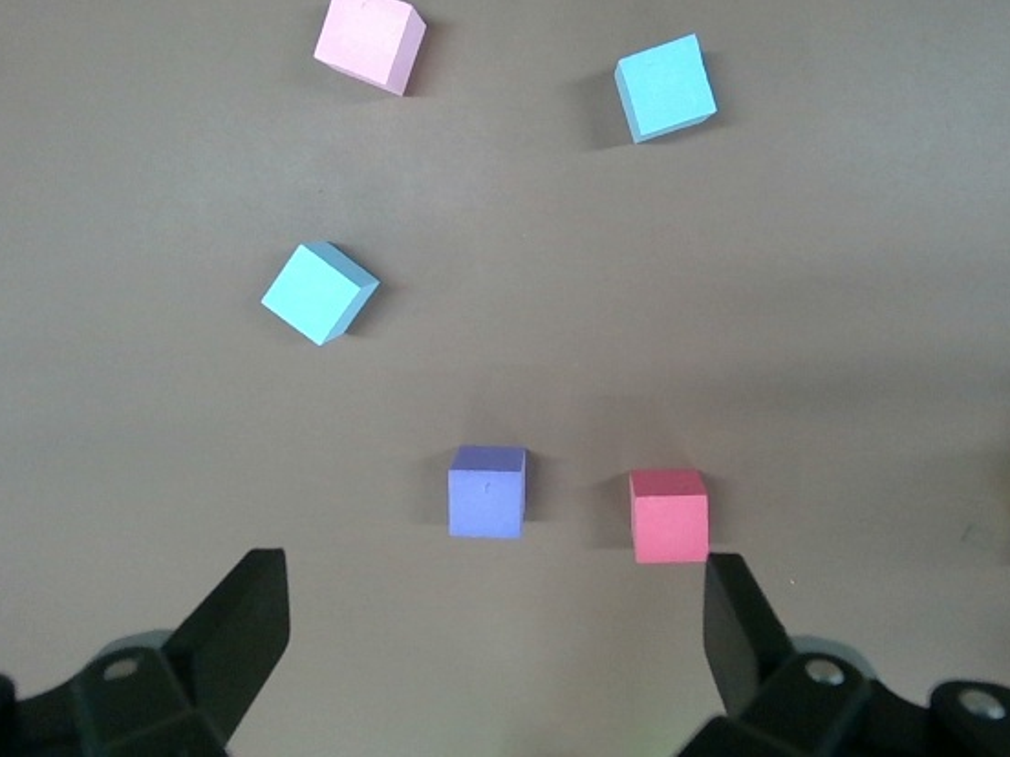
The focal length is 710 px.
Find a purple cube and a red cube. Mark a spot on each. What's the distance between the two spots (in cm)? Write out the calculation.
Purple cube: at (487, 490), depth ~ 59.2 cm
Red cube: at (670, 512), depth ~ 58.5 cm
Offset across the image ~ 15.2 cm
Depth offset = 59.2 - 58.5 = 0.7 cm
Distance = sqrt(offset across the image**2 + depth offset**2) = sqrt(15.2**2 + 0.7**2) = 15.2 cm
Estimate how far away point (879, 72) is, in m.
0.581
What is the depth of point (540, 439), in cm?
64.4
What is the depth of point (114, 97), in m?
0.614
